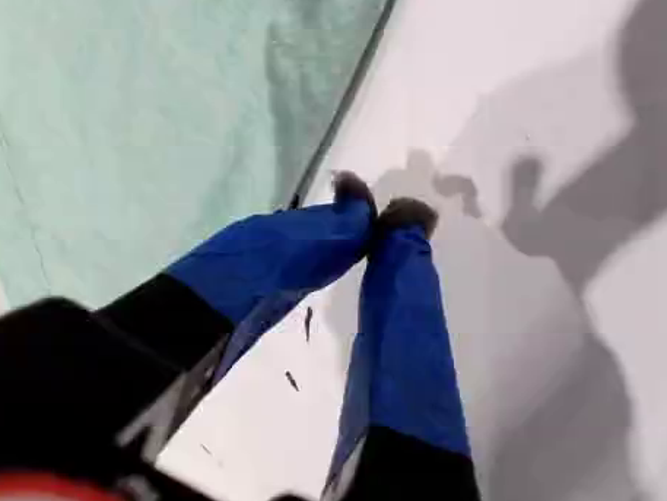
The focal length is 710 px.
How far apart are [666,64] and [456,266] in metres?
0.060

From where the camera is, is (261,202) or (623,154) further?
(261,202)

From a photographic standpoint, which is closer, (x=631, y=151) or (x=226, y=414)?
(x=631, y=151)

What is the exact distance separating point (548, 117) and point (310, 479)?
0.377ft

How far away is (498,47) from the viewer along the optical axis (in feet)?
0.510

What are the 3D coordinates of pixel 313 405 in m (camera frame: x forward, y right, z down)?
(0.194, -0.006, 0.042)

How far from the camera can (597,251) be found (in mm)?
146

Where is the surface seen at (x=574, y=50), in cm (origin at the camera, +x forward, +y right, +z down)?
(14.6, 4.9, -4.1)

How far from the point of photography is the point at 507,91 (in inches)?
6.09

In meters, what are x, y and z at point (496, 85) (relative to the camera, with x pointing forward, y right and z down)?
(0.156, 0.036, -0.036)

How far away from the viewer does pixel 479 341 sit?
0.163m

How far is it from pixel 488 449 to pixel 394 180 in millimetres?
67

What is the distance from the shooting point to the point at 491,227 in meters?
0.159

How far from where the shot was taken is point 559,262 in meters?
0.151

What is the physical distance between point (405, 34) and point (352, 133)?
26 millimetres

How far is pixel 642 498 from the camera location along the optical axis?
0.144m

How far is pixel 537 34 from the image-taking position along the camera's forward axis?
5.92 inches

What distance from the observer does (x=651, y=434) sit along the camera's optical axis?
142 millimetres

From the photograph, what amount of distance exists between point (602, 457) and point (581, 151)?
65 mm

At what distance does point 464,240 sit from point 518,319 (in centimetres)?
2.2
